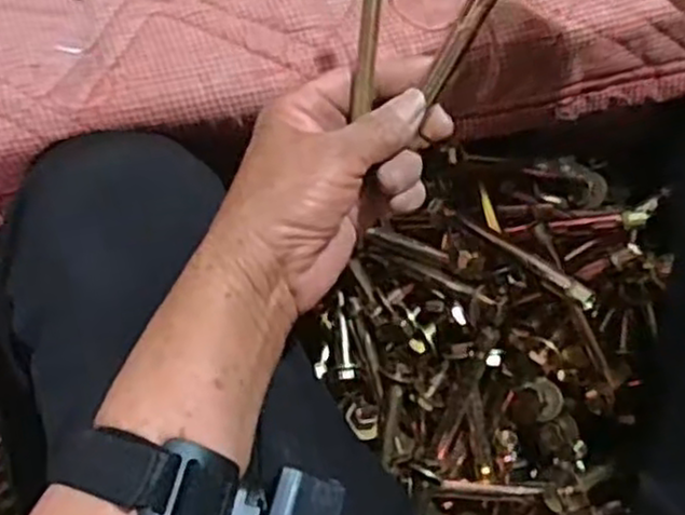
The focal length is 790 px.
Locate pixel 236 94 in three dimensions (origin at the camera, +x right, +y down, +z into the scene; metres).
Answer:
(-0.055, -0.085, 0.406)

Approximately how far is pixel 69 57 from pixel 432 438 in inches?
12.81

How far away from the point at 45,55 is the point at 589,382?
36.5 centimetres

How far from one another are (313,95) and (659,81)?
228 mm

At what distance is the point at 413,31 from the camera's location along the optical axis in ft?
1.38

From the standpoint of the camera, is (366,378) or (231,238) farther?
(366,378)

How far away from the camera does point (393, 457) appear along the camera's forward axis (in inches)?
20.73

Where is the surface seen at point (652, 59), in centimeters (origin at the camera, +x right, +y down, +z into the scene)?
(17.6, -11.3, 45.6)

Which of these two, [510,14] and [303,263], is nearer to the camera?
[303,263]

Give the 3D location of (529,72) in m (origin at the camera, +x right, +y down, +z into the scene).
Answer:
(0.104, -0.103, 0.443)

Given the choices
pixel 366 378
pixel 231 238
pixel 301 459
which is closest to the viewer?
pixel 231 238

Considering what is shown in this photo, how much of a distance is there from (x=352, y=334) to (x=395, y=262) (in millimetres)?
60

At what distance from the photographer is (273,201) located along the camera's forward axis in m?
0.33

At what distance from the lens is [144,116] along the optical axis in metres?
0.40

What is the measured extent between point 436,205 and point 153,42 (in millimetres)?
193

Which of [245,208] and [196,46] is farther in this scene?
[196,46]

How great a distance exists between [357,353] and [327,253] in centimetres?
19.1

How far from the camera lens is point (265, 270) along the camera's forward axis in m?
0.33

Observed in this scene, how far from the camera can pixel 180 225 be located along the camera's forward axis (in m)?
0.39

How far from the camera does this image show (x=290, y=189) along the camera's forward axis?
1.094 ft

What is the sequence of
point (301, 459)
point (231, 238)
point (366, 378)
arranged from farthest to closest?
point (366, 378) > point (301, 459) > point (231, 238)

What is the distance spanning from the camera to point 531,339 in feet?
1.57

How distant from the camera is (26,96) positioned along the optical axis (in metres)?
0.39
